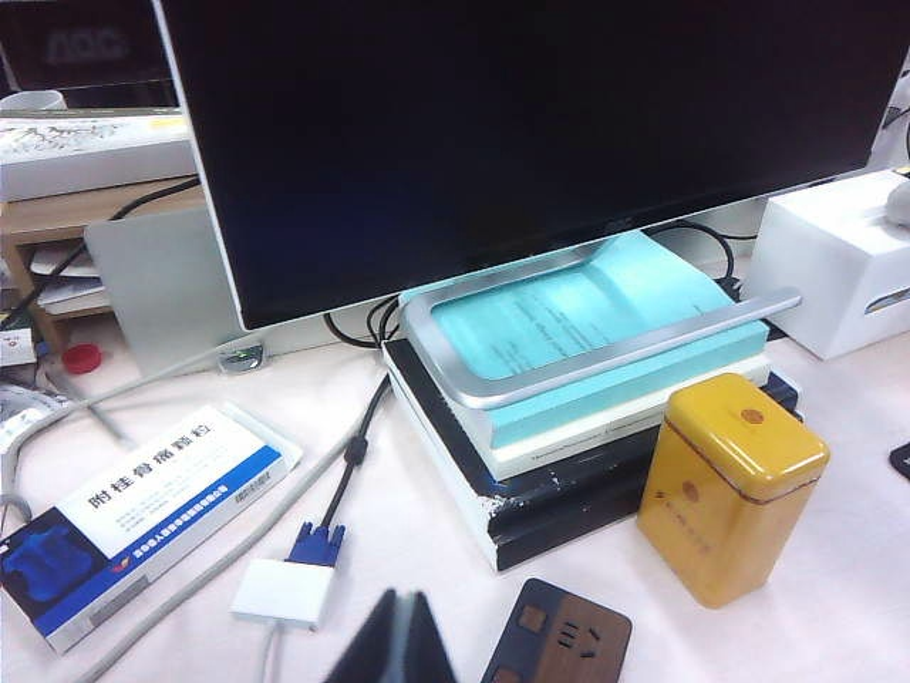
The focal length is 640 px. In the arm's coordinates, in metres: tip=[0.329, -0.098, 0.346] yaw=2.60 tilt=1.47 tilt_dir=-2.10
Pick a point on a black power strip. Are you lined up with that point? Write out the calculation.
Black power strip: at (558, 639)
Where the gripper would land if lowered straight down: below the picture
Error right in the picture ~ 0.047 m
Error up in the picture ~ 0.160 m
Picture right, in the arm's axes = (cos(yaw), sin(yaw)) = (cos(2.60), sin(2.60)) = (-0.857, 0.516)
Picture up, in the arm's axes = (-sin(yaw), cos(yaw)) = (-0.516, -0.857)
Move = error right * picture right + error up * picture up = 0.047 * (-0.857, 0.516) + 0.160 * (-0.516, -0.857) = (-0.123, -0.113) m
New position = tip + move = (0.329, -0.098) + (-0.123, -0.113) = (0.206, -0.211) m
Distance to move = sqrt((-0.123)**2 + (-0.113)**2) = 0.167 m
Lined up (within 0.02 m)? 0.167 >= 0.02, so no
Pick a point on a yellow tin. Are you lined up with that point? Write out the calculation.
Yellow tin: at (728, 483)
Where the gripper would land if lowered straight down: below the picture
Error right in the picture ~ 0.147 m
Error up in the picture ~ 0.206 m
Picture right, in the arm's axes = (cos(yaw), sin(yaw)) = (cos(2.60), sin(2.60)) = (-0.857, 0.516)
Picture up, in the arm's axes = (-sin(yaw), cos(yaw)) = (-0.516, -0.857)
Move = error right * picture right + error up * picture up = 0.147 * (-0.857, 0.516) + 0.206 * (-0.516, -0.857) = (-0.232, -0.101) m
New position = tip + move = (0.329, -0.098) + (-0.232, -0.101) = (0.097, -0.199) m
Distance to move = sqrt((-0.232)**2 + (-0.101)**2) = 0.253 m
Lined up (within 0.02 m)? 0.253 >= 0.02, so no
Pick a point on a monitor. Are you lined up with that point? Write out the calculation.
Monitor: at (514, 127)
Where the gripper would land if lowered straight down: below the picture
Error right in the picture ~ 0.031 m
Error up in the picture ~ 0.331 m
Picture right, in the arm's axes = (cos(yaw), sin(yaw)) = (cos(2.60), sin(2.60)) = (-0.857, 0.516)
Picture up, in the arm's axes = (-sin(yaw), cos(yaw)) = (-0.516, -0.857)
Move = error right * picture right + error up * picture up = 0.031 * (-0.857, 0.516) + 0.331 * (-0.516, -0.857) = (-0.197, -0.268) m
New position = tip + move = (0.329, -0.098) + (-0.197, -0.268) = (0.132, -0.366) m
Distance to move = sqrt((-0.197)**2 + (-0.268)**2) = 0.333 m
Lined up (within 0.02 m)? 0.333 >= 0.02, so no
